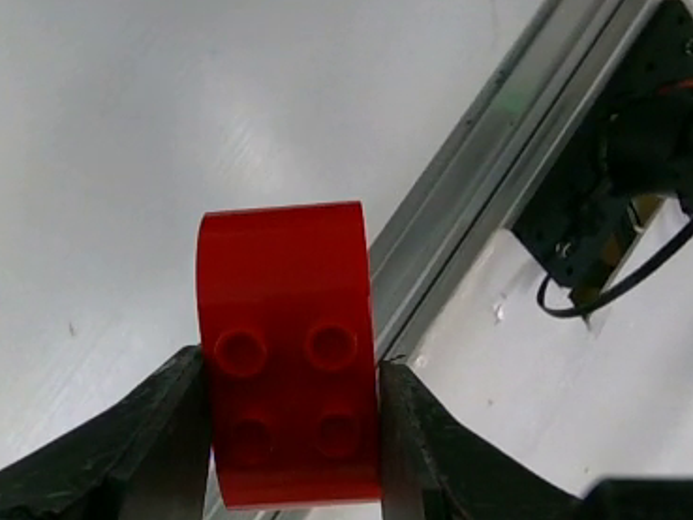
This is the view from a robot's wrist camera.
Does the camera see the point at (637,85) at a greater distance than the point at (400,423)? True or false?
true
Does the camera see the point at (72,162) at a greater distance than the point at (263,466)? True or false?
true
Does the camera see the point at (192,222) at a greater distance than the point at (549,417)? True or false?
false
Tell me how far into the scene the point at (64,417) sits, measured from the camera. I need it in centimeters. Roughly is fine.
34
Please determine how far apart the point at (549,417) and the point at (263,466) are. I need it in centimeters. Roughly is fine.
43
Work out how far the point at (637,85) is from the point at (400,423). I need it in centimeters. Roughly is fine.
45
